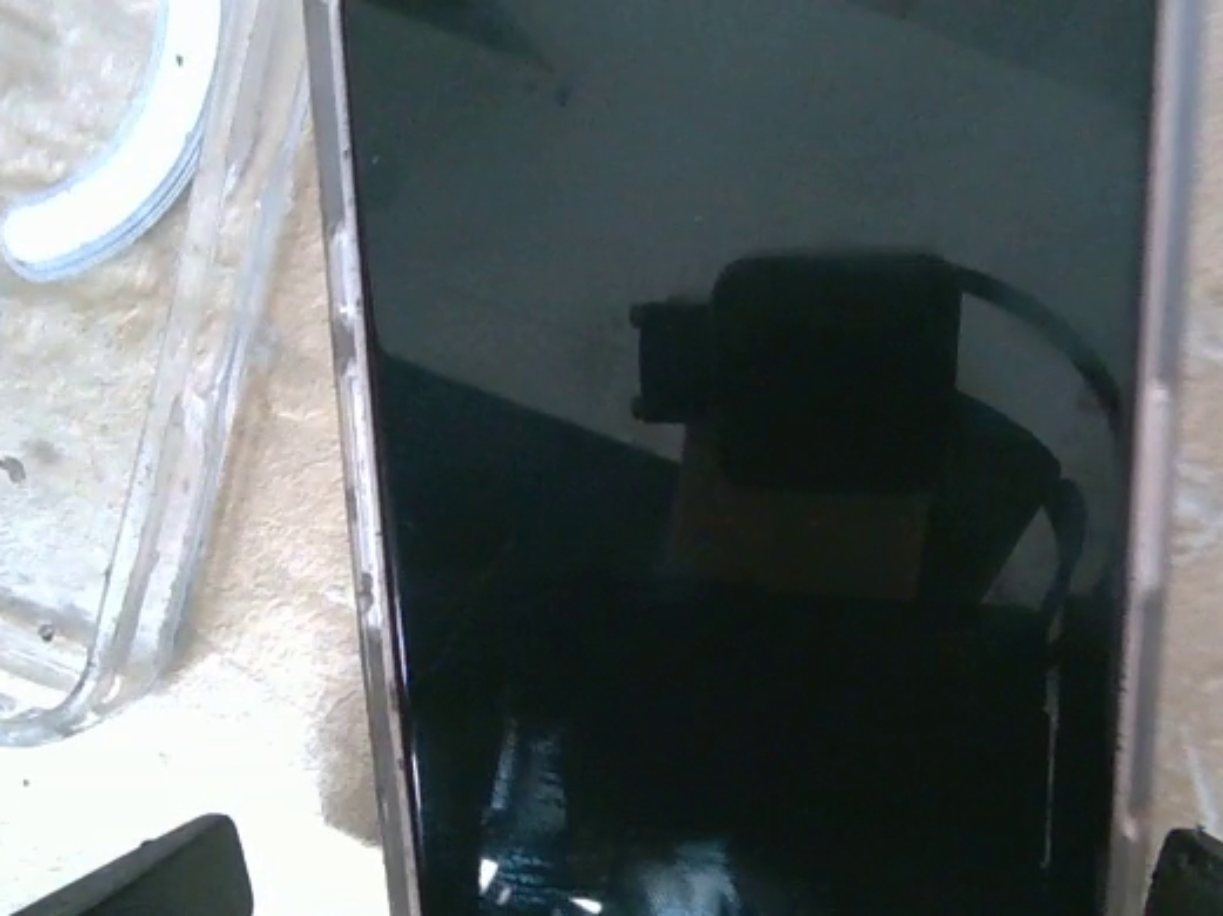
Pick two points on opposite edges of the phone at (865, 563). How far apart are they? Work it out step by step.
True size ≈ 8.3 cm
Edges: (355, 563), (1163, 563)
Size in the image = 1163 - 355 = 808 px
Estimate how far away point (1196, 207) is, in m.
0.087
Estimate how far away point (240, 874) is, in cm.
9.3
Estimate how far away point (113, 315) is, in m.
0.097
